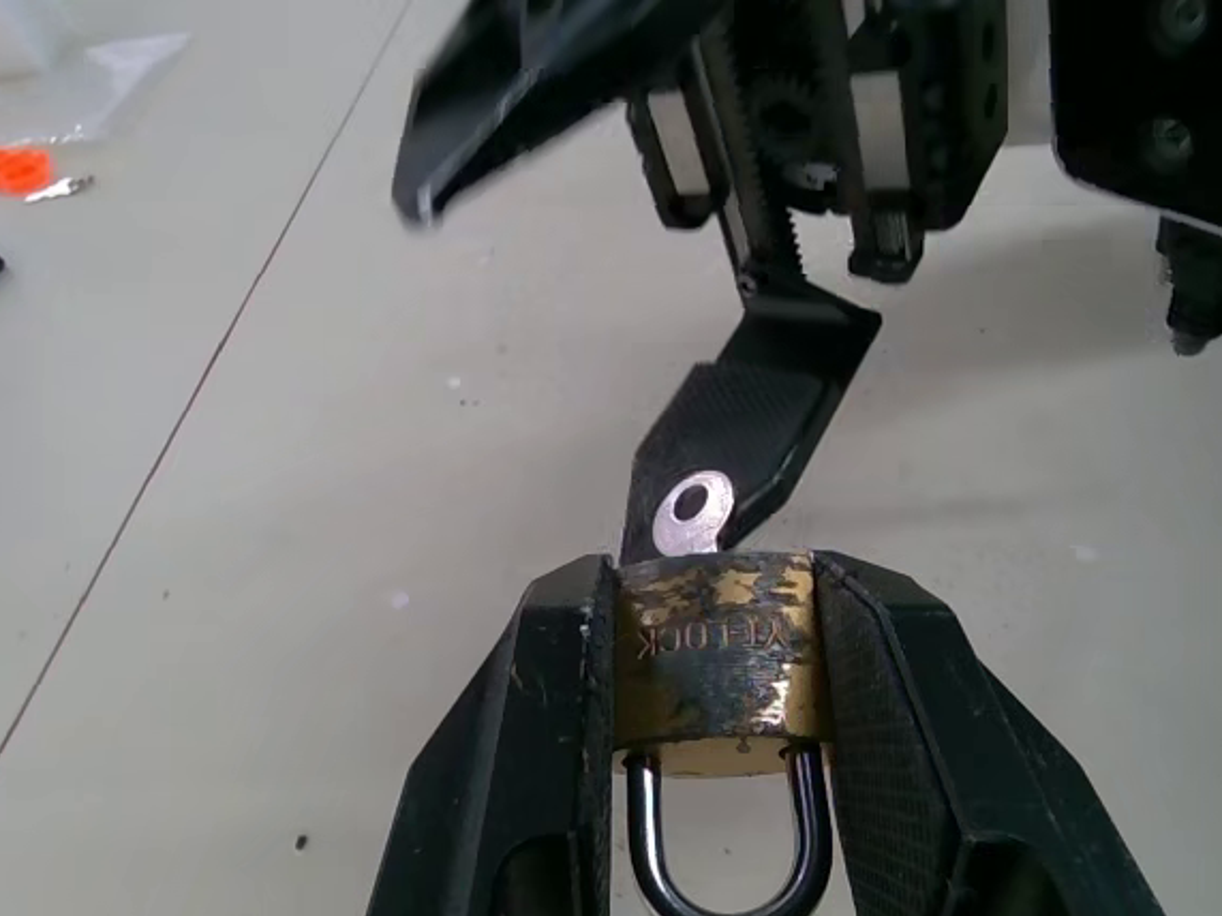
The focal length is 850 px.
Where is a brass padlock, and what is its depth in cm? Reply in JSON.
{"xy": [720, 647], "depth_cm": 8.9}
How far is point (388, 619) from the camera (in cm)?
22.7
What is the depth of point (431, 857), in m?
0.060
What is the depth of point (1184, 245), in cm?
12.5
